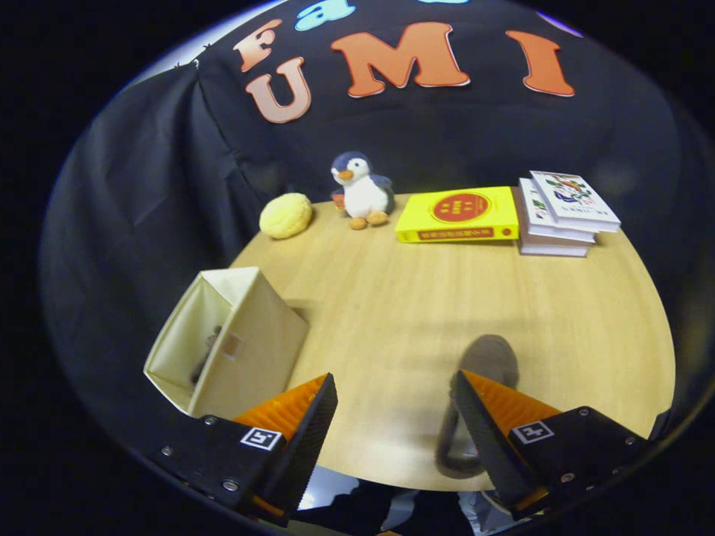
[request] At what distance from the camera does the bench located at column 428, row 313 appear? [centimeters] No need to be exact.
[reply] 38
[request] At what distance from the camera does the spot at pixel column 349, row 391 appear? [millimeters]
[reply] 320
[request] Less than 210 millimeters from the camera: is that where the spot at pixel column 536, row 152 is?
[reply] No.
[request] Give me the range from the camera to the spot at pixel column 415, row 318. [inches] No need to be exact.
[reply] 15
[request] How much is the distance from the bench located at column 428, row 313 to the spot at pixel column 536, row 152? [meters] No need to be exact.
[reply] 0.58
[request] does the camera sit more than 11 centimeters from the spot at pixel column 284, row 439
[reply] No.
